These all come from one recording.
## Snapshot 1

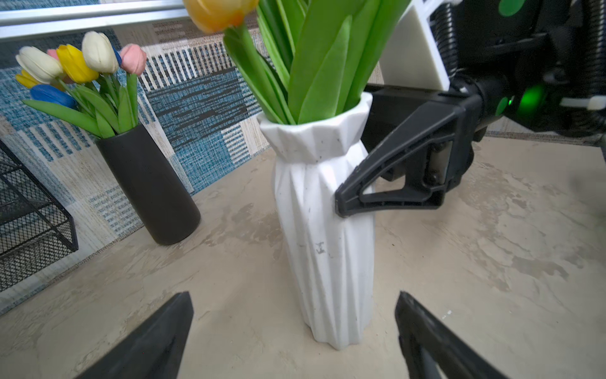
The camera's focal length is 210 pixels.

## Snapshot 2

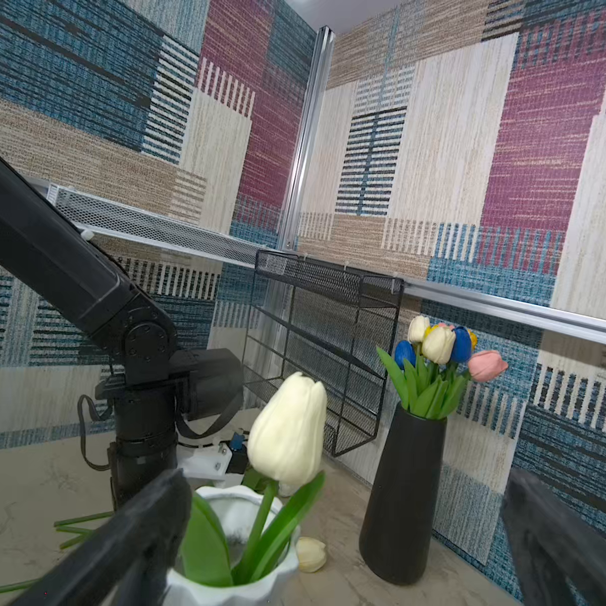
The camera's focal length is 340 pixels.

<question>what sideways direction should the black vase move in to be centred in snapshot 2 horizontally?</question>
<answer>left</answer>
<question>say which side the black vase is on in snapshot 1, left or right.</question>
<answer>left</answer>
